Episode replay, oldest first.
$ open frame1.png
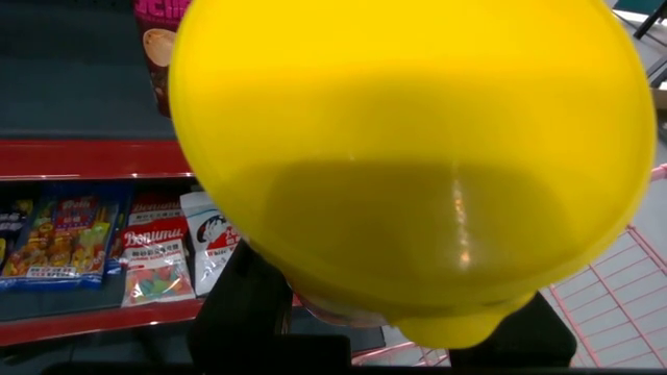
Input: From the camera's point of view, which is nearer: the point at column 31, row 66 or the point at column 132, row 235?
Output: point at column 31, row 66
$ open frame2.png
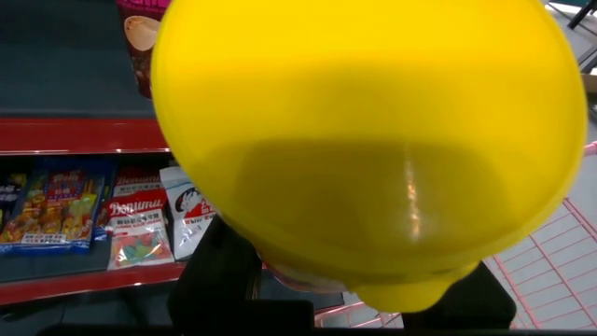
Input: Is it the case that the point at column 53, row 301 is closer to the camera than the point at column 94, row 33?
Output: no
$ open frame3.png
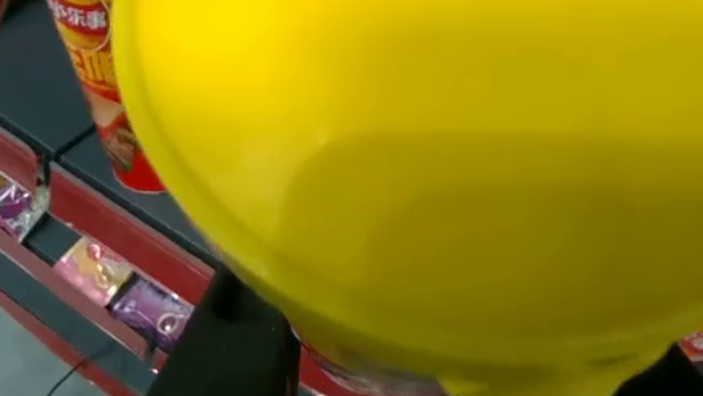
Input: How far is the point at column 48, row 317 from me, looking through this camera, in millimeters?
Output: 1124
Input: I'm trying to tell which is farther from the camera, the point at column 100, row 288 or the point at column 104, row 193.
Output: point at column 100, row 288
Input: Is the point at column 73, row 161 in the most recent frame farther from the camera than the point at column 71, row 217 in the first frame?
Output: no
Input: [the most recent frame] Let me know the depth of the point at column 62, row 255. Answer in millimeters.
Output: 817
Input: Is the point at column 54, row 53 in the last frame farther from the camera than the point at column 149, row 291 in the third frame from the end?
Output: no
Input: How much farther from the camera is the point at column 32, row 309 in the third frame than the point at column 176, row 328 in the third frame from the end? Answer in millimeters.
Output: 154
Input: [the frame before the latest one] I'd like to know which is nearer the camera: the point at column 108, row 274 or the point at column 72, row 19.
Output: point at column 72, row 19
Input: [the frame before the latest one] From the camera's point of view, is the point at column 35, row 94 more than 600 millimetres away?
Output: no
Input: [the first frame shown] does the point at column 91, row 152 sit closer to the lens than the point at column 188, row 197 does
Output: yes
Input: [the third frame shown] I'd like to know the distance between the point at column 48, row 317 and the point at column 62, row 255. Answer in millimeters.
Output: 401
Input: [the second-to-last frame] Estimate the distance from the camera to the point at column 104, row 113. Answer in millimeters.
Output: 344
